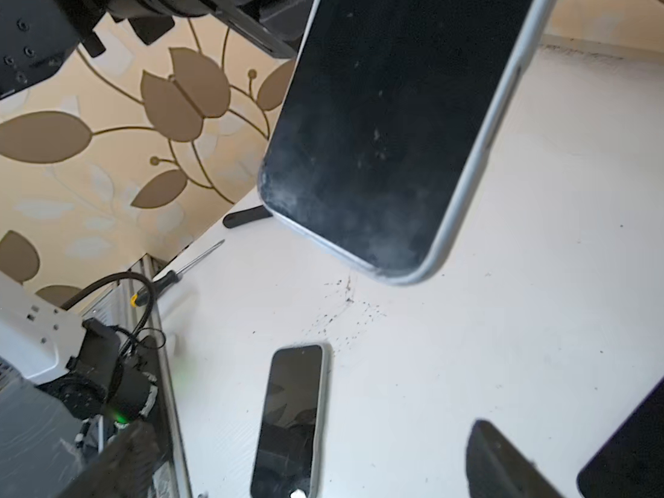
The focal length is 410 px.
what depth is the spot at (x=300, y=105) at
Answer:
About 13.9 cm from the camera.
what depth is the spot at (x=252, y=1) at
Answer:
About 16.1 cm from the camera.
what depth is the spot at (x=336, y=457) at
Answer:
About 40.9 cm from the camera.
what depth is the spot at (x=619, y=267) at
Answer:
About 38.4 cm from the camera.
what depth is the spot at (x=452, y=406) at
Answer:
About 38.4 cm from the camera.
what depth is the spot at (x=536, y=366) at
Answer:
About 37.0 cm from the camera.
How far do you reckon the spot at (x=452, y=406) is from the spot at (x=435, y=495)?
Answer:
Close to 6.8 cm.
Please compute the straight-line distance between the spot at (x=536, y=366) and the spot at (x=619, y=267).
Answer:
Close to 11.4 cm.
